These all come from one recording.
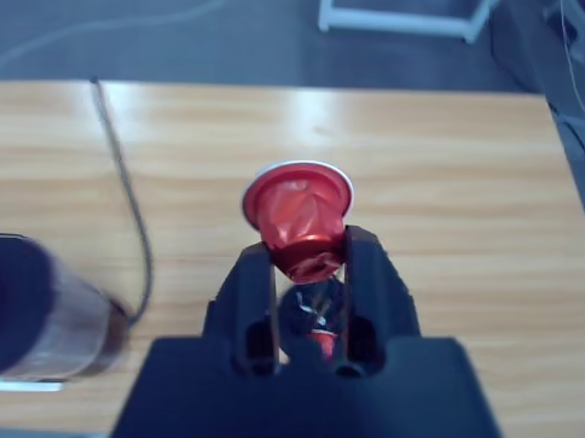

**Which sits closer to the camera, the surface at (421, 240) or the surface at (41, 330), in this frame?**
The surface at (41, 330)

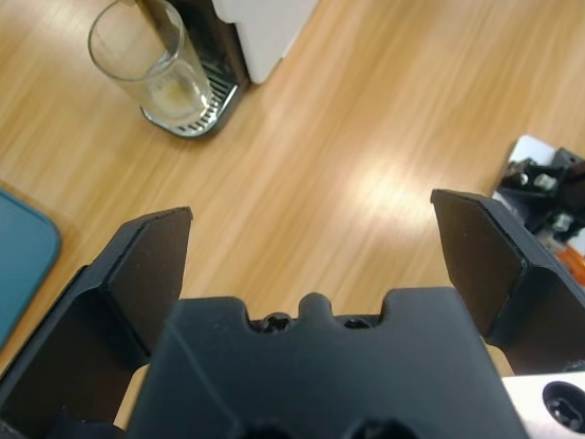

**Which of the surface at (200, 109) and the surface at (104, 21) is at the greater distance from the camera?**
The surface at (200, 109)

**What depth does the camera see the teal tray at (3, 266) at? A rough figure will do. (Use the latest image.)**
Approx. 331 mm

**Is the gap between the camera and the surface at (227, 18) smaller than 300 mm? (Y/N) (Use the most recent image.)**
Y

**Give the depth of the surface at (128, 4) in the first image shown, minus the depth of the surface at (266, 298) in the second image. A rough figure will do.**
1450 mm

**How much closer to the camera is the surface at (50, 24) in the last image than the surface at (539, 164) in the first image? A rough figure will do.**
172 mm

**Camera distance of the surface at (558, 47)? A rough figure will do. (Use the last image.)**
Approx. 347 mm

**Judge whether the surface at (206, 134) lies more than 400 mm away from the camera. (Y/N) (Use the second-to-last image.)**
Y

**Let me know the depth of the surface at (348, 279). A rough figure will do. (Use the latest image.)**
Approx. 315 mm

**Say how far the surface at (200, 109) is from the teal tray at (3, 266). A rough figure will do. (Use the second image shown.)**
Approx. 255 mm

